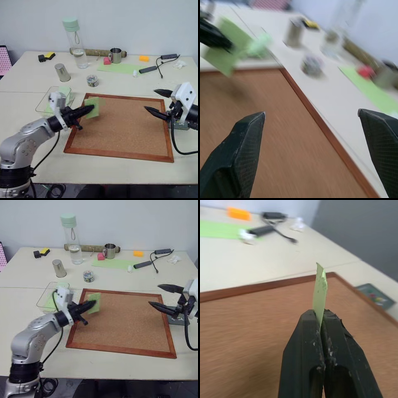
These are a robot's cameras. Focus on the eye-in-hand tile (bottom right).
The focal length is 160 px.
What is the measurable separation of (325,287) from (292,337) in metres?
0.029

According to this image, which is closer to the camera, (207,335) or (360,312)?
(207,335)

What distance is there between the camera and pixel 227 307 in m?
0.225

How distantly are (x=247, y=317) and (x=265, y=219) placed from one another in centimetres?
55.7

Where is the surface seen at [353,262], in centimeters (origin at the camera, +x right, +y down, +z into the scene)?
(21.4, -14.5, 63.7)

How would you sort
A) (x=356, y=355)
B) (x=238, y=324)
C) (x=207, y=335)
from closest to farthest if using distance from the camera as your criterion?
(x=356, y=355)
(x=207, y=335)
(x=238, y=324)

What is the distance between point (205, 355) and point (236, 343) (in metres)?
0.033

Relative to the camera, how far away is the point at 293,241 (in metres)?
0.562

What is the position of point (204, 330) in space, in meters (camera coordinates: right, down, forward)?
(-0.107, 0.036, 0.186)

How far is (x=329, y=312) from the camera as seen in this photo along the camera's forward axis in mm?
83

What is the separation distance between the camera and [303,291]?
319 millimetres

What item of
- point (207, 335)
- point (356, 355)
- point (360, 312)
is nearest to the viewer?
point (356, 355)

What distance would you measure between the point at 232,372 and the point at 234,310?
0.089 m

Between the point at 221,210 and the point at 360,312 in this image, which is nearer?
the point at 360,312

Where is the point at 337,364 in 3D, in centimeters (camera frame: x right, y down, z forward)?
(1.3, 2.3, 5.6)

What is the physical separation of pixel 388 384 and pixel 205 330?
0.786 ft

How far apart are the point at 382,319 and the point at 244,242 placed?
0.382 metres

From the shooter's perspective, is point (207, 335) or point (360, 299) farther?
point (360, 299)

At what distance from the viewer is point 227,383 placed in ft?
0.496

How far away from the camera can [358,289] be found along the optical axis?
1.420 ft

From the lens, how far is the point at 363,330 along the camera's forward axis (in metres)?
0.285

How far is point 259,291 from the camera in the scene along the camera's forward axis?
0.273 metres

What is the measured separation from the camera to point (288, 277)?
36.6cm
